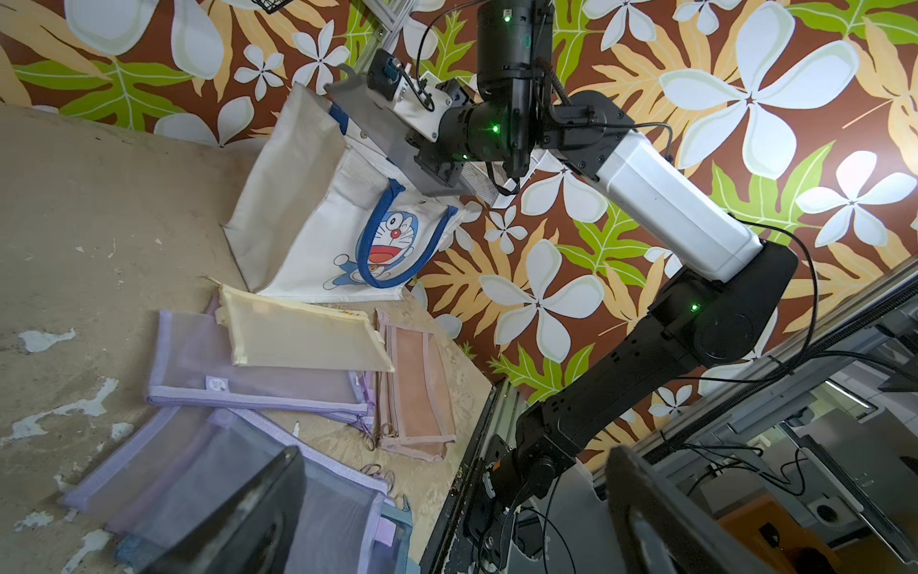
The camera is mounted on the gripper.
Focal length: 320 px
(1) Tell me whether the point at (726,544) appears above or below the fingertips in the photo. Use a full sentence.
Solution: In the photo, the point at (726,544) is below the fingertips.
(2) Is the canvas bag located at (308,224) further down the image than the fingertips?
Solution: No.
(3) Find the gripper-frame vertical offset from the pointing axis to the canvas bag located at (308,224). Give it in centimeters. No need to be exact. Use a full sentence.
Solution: The TCP, moving up or down in the gripper's frame to center on the canvas bag located at (308,224), needs to go 3 centimeters down.
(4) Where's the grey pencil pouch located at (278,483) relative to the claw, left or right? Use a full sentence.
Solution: For alignment with the grey pencil pouch located at (278,483), the direction of travel is left.
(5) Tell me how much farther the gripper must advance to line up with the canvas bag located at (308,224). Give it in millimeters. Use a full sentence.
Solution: Along the tool axis, the canvas bag located at (308,224) sits beyond the tool tip by 331 millimeters.
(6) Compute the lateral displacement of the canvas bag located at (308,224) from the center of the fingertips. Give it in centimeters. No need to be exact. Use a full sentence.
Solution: Relative to the jaws, the side-to-side position of the canvas bag located at (308,224) is 19 centimeters left.
